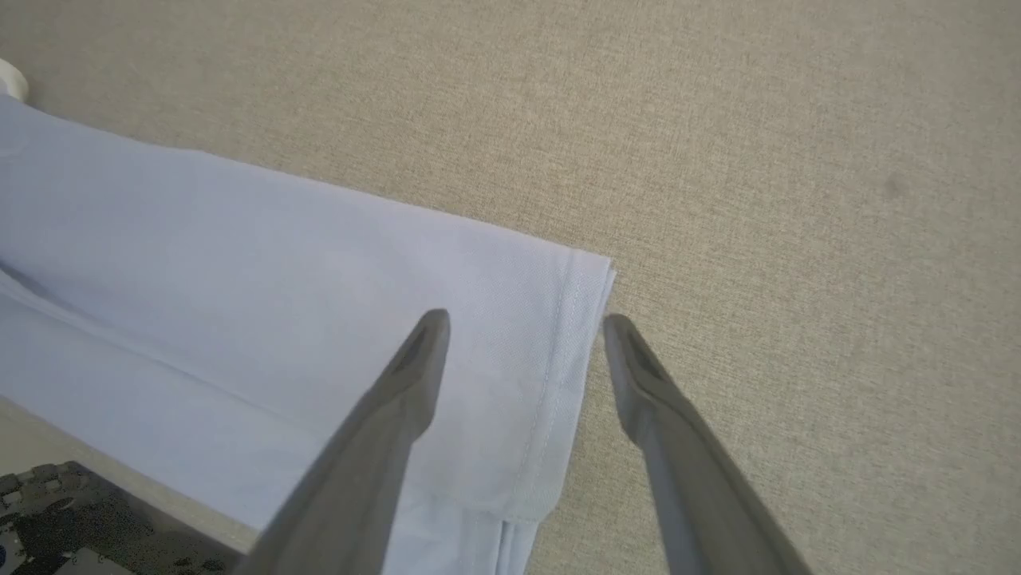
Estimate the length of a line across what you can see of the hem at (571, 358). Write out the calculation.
Actual size ≈ 12.2 cm
Endpoints: (526, 522), (599, 257)
Size in pixels = √((599 - 526)² + (522 - 257)²) = 275 px
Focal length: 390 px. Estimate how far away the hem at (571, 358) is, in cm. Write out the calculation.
Depth = focal length · actual size / size in pixels = 390 · 12.2 / 275 = 17.3 cm
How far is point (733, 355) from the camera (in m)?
0.176
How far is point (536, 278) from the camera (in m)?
0.185
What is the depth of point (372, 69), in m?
0.225
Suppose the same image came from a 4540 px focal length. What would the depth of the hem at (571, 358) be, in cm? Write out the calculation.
Depth = focal length · actual size / size in pixels = 4540 · 12.2 / 275 = 201.4 cm
